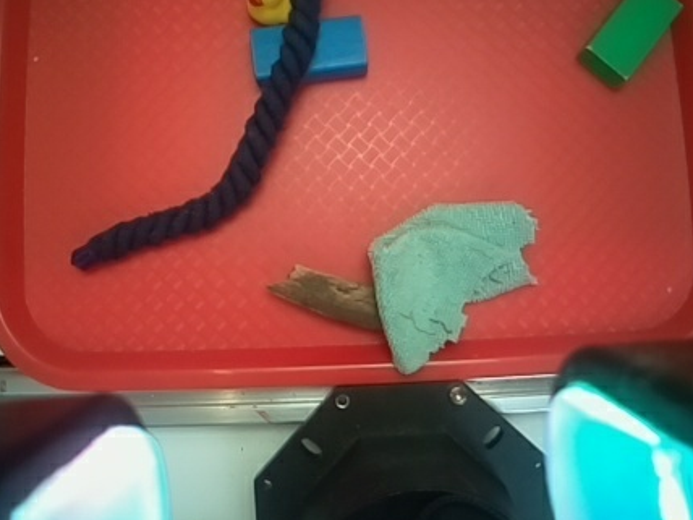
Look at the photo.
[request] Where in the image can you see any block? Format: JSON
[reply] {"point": [630, 31]}
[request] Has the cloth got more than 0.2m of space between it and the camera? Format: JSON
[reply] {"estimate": true}
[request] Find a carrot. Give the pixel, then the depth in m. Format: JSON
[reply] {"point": null, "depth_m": null}
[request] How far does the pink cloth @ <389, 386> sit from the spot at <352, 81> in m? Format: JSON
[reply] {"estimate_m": null}
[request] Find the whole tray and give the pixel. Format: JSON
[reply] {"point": [33, 329]}
